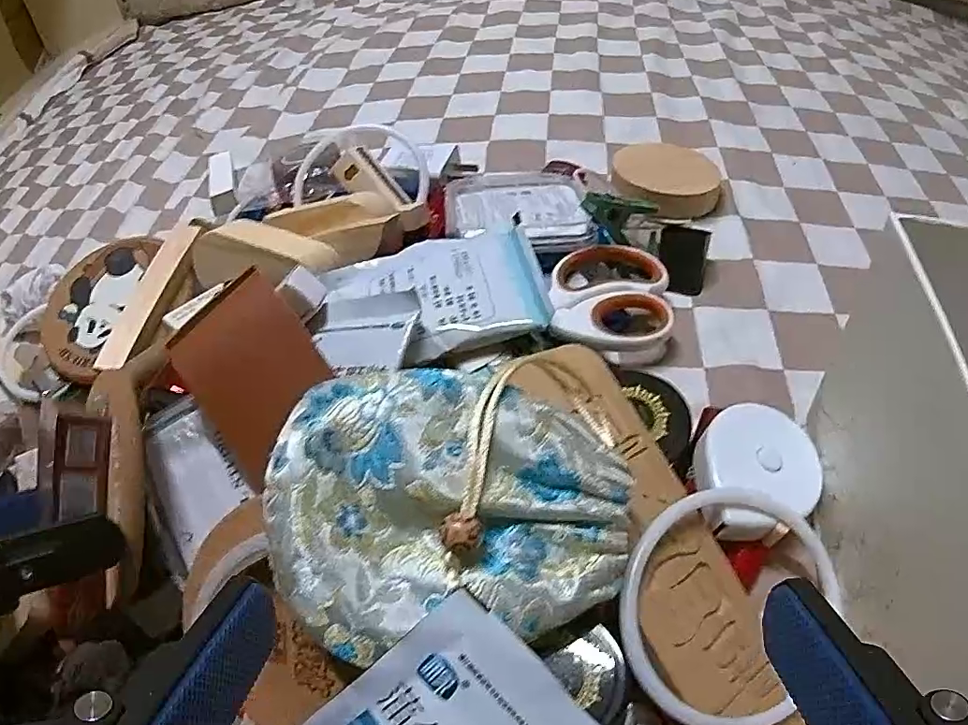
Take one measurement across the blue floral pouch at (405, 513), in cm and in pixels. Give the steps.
Physical size ~ 9.7 cm
Opposite edges: (268, 536), (630, 476)
Size in the image = sqrt((630 - 268)**2 + (536 - 476)**2) = 367 px
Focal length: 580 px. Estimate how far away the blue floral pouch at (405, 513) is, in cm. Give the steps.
Distance = focal length * physical size / size in the image = 580 * 9.7 / 367 = 15.3 cm
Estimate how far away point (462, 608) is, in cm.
13.3
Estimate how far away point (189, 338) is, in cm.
16.0
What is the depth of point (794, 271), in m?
0.266
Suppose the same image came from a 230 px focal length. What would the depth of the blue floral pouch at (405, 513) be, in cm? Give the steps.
Distance = focal length * physical size / size in the image = 230 * 9.7 / 367 = 6.1 cm
